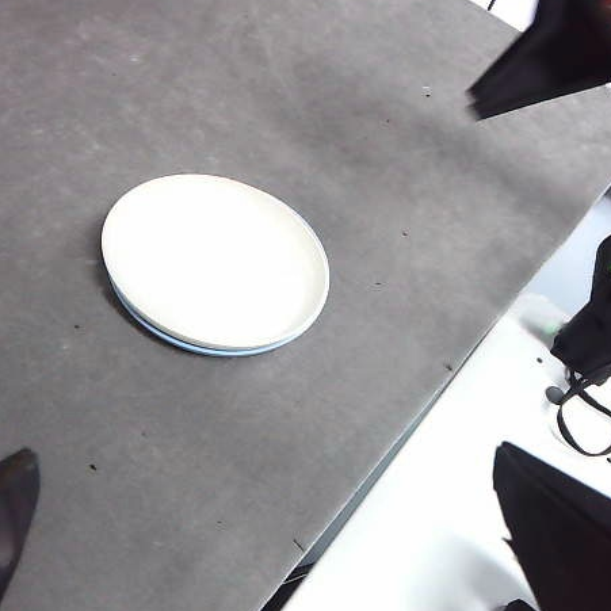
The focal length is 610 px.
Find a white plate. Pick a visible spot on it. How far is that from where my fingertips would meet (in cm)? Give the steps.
Where the fingertips would meet: at (273, 462), depth ≈ 12.3 cm
White plate: at (216, 260), depth ≈ 56.6 cm
Ahead = object depth - fingertip depth = 56.6 - 12.3 = 44.3 cm
Right of the fingertips ≈ -5.0 cm
Down from the fingertips ≈ -8.0 cm
Total distance = √(ahead² + right² + down²) = √(44.3² + (-5.0)² + (-8.0)²) = 45.3 cm
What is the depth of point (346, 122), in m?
0.740
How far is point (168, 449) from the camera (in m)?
0.467
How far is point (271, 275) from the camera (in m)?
0.569
